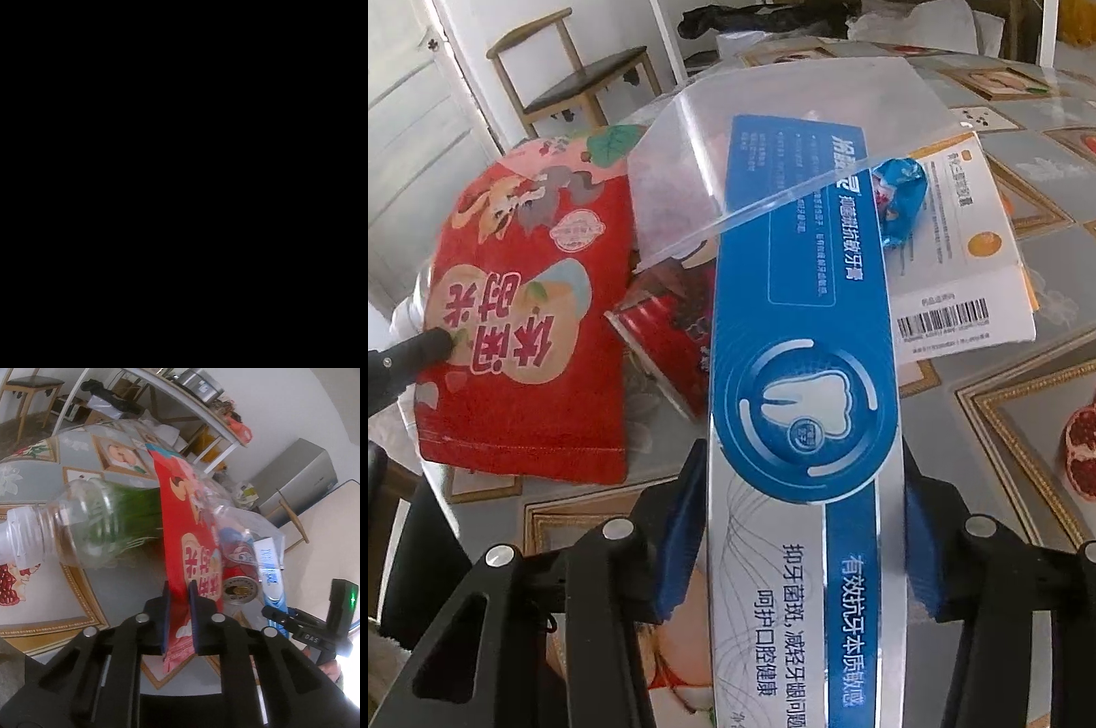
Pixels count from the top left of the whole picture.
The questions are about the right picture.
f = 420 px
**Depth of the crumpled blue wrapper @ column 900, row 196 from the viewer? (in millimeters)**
Estimated at 167 millimeters.

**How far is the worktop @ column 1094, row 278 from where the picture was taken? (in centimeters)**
15.9 centimeters.

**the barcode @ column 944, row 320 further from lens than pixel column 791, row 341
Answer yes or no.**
yes

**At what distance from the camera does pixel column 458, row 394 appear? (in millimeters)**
I'd say 186 millimeters.

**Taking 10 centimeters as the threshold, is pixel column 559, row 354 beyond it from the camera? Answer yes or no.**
yes

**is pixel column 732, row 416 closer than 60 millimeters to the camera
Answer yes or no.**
no

